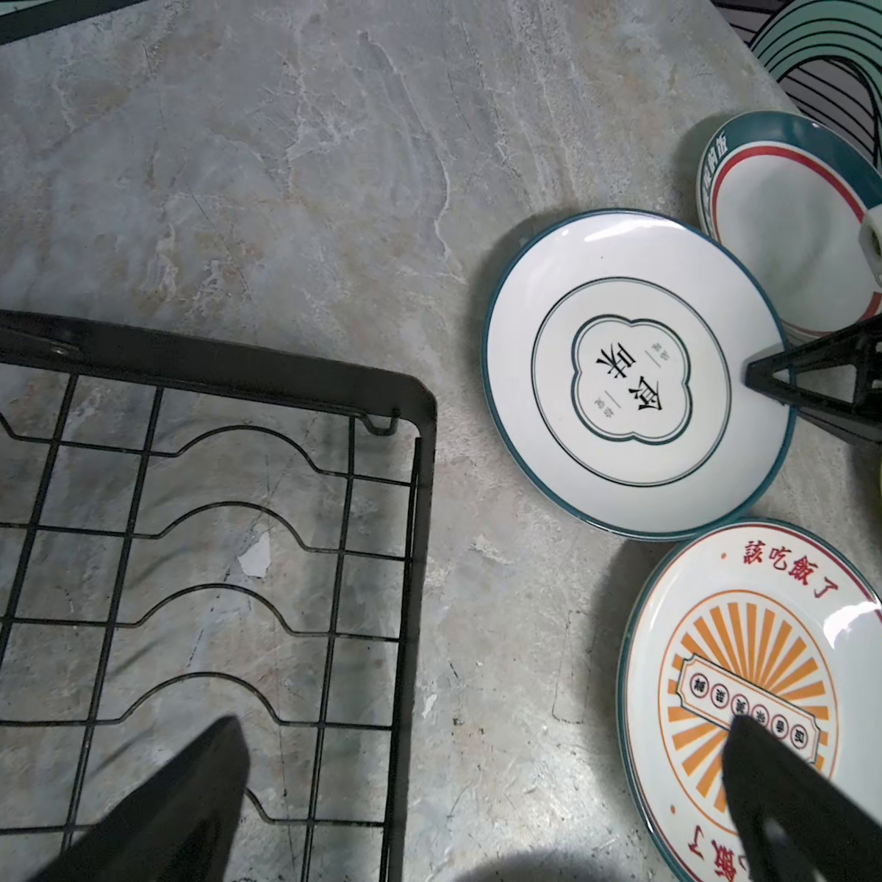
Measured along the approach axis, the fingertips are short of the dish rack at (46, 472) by 13 centimetres.
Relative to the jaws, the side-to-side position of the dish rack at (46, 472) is 19 centimetres to the left.
